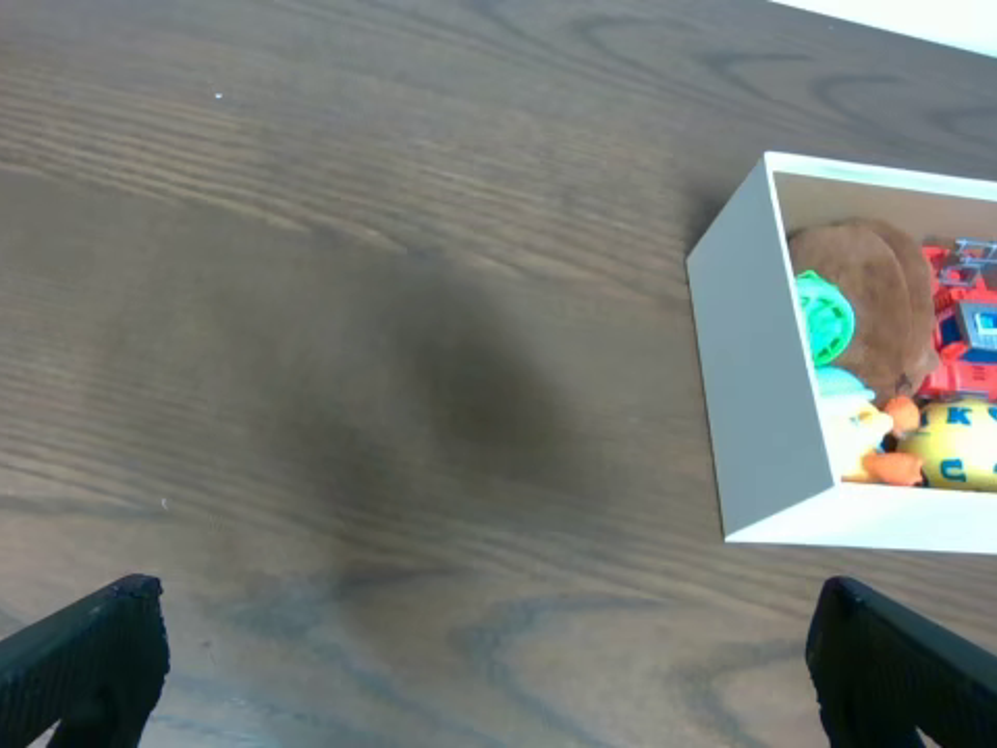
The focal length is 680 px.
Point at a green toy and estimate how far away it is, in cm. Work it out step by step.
Pixel: (827, 310)
Edge pixels: (819, 276), (837, 353)
Size in the image = √((837 − 819)² + (353 − 276)²) = 79 px
True size ≈ 4.2 cm
Depth = focal length × true size ÷ size in the image = 680 × 4.2 ÷ 79 = 36.2 cm
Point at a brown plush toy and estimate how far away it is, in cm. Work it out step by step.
Pixel: (863, 256)
Edge pixels: (843, 223), (911, 392)
Size in the image = √((911 − 843)² + (392 − 223)²) = 182 px
True size ≈ 10.0 cm
Depth = focal length × true size ÷ size in the image = 680 × 10.0 ÷ 182 = 37.4 cm
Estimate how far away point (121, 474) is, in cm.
33.3
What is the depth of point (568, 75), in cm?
50.9
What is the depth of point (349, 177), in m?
0.44
